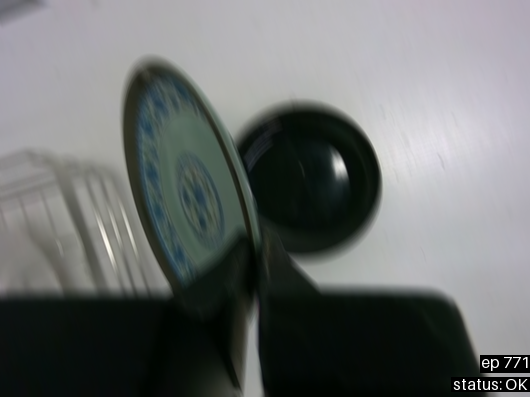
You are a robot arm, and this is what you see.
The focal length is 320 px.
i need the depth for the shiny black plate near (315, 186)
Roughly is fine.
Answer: Close to 13 in.
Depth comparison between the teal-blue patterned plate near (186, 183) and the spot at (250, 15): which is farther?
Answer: It's the spot at (250, 15).
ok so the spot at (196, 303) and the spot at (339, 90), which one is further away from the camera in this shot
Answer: The spot at (339, 90) is further away.
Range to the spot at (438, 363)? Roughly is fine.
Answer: Around 1 in.
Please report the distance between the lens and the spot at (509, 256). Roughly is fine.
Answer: Close to 12 in.
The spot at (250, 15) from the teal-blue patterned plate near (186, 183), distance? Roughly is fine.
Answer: Estimated: 8 in.
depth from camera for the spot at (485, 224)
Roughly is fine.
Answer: 12 in from the camera.
